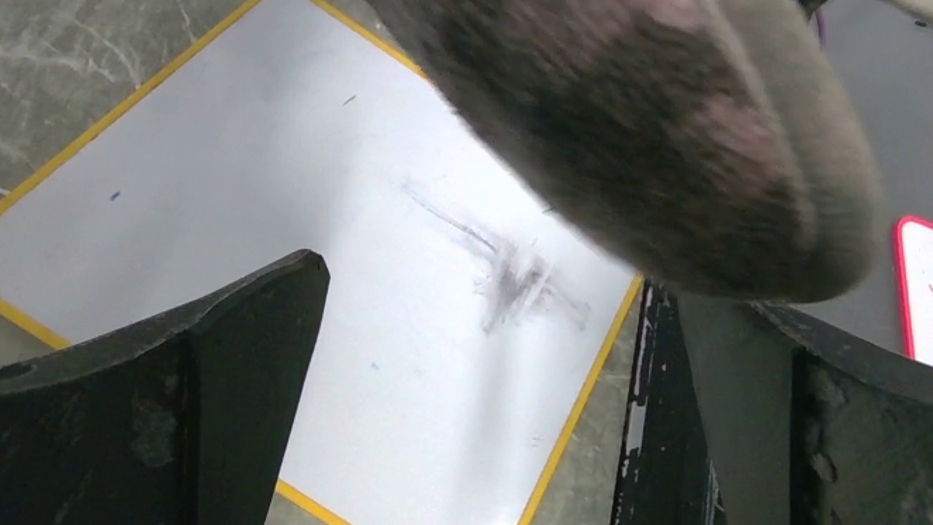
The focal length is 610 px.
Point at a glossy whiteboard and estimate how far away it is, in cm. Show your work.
Location: (284, 146)
Endpoints: (111, 124), (572, 422)
Apparent size = √((572 - 111)² + (422 - 124)²) = 549 px
Actual size ≈ 34.4 cm
Depth = focal length · actual size / apparent size = 610 · 34.4 / 549 = 38.2 cm
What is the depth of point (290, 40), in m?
0.439
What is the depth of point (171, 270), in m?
0.353
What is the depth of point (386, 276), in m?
0.392
